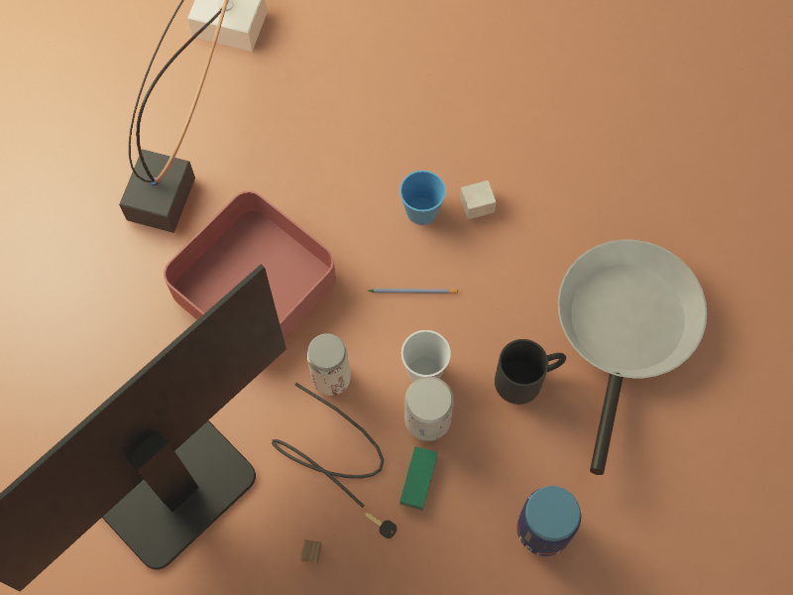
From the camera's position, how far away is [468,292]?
2.043m

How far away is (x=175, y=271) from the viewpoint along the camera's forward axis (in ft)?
6.633

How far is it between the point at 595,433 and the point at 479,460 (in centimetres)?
19.0

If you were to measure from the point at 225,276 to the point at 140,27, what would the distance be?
1.717 feet

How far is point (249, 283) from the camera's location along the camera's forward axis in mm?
1554

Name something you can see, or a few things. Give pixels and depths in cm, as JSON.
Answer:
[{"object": "pan", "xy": [629, 318], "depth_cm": 202.0}, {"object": "pen", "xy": [413, 291], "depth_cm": 203.6}]

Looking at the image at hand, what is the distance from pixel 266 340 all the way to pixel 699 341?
70.0 cm

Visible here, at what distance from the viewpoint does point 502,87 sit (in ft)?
7.175

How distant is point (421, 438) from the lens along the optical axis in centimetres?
193.8

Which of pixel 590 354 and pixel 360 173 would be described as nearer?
pixel 590 354

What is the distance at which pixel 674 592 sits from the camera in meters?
1.861

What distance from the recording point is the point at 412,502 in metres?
1.891

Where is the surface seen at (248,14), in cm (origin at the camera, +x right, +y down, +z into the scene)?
(-26.1, -49.9, 217.2)

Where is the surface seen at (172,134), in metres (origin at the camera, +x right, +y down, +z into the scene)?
(-0.391, -0.285, 2.154)

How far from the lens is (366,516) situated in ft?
6.241

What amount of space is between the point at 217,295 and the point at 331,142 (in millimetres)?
341

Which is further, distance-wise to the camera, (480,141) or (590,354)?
(480,141)
